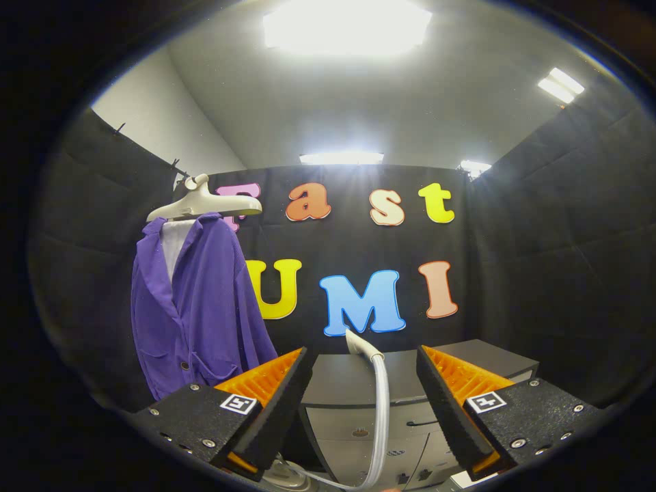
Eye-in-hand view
When the purple jacket at (197, 308) and the spot at pixel (236, 163) are compared by camera distance, the farther is the spot at pixel (236, 163).
Seen from the camera, the spot at pixel (268, 277) lies further off than the spot at pixel (243, 279) by about 0.56 m.
The vector from the purple jacket at (197, 308) to the spot at pixel (506, 370) has a length of 0.67 m.
A straight line from the spot at pixel (243, 279) to the spot at pixel (486, 115) would be 2.97 m long.
The estimated distance from the spot at pixel (236, 163) to the spot at pixel (268, 277) is 2.94 m.
From the lens, the spot at pixel (486, 115) is about 1.69 m away.
The spot at pixel (385, 91) has a depth from the camera of 1.72 m.
